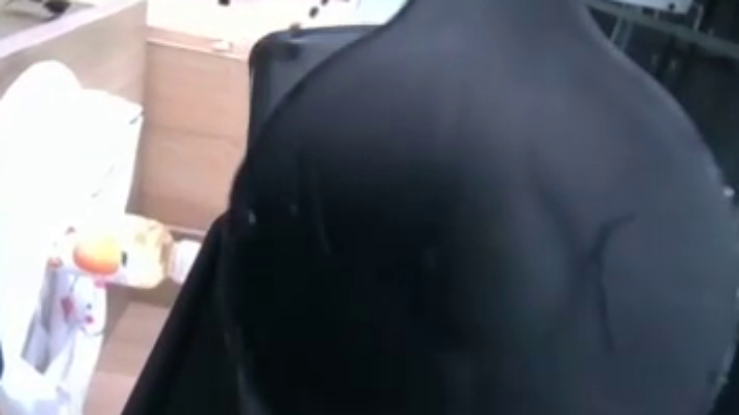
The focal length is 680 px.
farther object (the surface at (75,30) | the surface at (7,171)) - the surface at (75,30)
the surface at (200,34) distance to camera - 960 mm
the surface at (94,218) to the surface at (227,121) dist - 421 mm
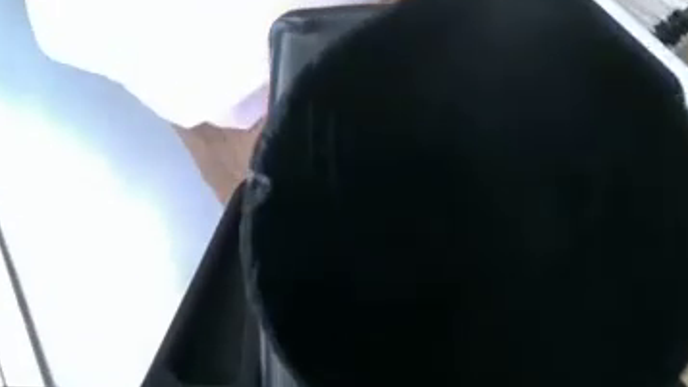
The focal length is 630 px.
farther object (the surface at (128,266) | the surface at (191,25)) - the surface at (128,266)
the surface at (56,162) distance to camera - 1743 mm
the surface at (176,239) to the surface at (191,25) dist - 1177 mm
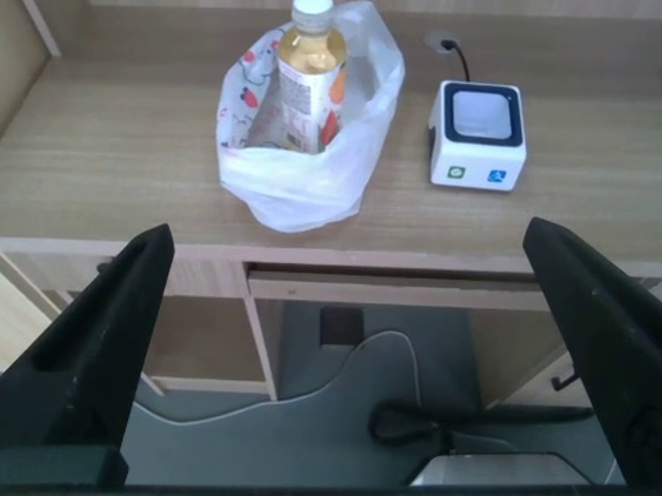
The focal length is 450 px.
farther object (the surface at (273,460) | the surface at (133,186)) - the surface at (273,460)
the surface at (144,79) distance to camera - 620 mm
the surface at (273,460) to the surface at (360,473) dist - 188 mm
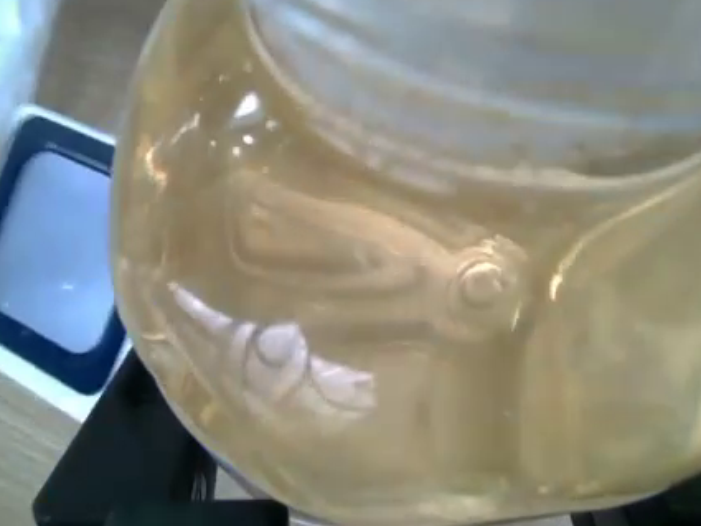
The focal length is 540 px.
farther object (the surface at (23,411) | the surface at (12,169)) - the surface at (23,411)
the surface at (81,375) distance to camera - 177 mm
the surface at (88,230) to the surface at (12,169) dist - 44 mm
